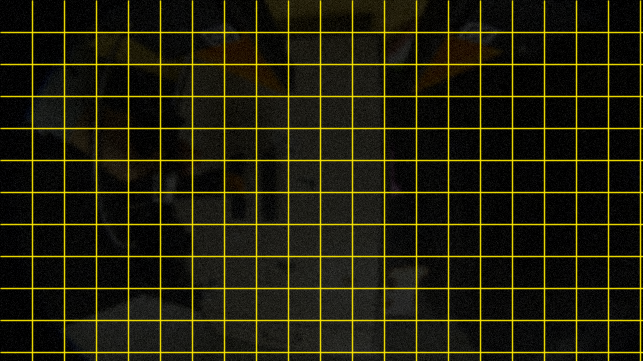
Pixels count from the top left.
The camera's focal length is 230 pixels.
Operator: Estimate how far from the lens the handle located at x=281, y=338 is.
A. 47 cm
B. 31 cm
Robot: A
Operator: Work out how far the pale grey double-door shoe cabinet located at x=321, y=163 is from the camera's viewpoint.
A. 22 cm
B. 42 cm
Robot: B
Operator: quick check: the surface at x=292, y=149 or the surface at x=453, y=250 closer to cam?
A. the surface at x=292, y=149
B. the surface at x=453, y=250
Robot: A
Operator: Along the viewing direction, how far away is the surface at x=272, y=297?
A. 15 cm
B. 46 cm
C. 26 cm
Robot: B
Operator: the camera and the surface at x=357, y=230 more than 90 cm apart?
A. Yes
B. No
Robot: B
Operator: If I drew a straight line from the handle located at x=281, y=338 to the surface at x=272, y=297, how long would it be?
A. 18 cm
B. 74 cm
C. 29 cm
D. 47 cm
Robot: A
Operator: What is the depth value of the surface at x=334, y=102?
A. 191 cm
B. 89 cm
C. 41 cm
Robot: C
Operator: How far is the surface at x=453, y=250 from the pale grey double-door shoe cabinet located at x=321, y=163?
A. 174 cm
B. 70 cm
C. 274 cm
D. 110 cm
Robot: B
